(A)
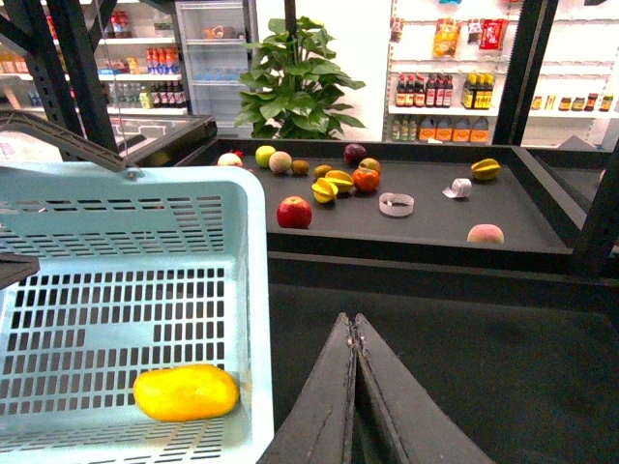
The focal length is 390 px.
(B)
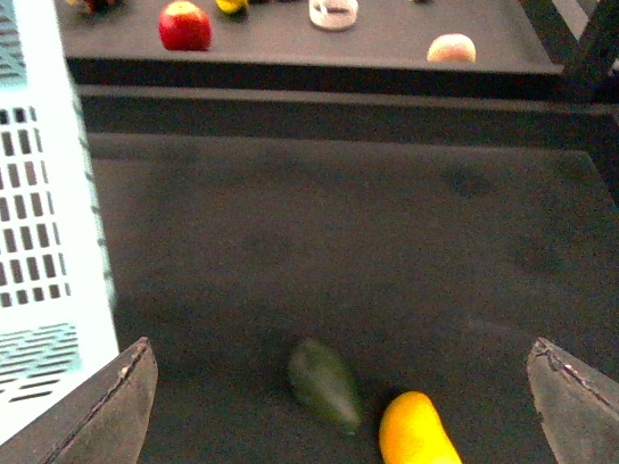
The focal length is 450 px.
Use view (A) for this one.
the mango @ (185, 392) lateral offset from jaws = left by 5.9 inches
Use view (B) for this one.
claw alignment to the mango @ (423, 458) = right by 3.9 inches, down by 10.6 inches
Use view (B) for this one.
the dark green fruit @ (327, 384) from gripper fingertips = 13.3 inches
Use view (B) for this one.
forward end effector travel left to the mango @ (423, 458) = 6.4 inches
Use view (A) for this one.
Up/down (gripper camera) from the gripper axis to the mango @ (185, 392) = down
